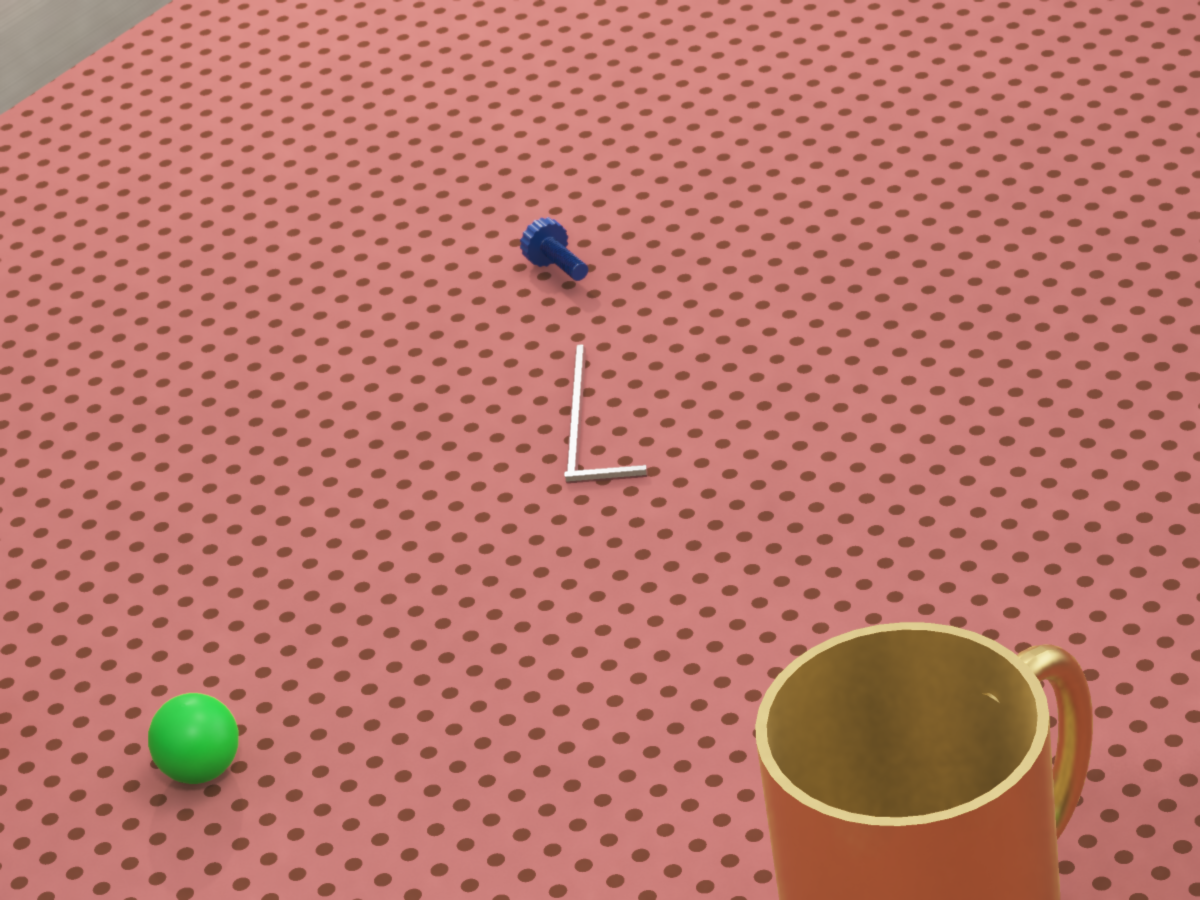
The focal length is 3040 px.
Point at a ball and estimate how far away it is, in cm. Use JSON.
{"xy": [193, 738], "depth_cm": 97.9}
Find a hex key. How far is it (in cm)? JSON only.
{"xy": [575, 435], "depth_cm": 111.2}
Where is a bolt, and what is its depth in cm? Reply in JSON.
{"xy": [551, 248], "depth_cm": 119.3}
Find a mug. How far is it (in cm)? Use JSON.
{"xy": [919, 756], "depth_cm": 87.1}
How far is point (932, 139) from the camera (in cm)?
124.0
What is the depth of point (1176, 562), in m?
1.018
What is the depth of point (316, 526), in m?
1.096
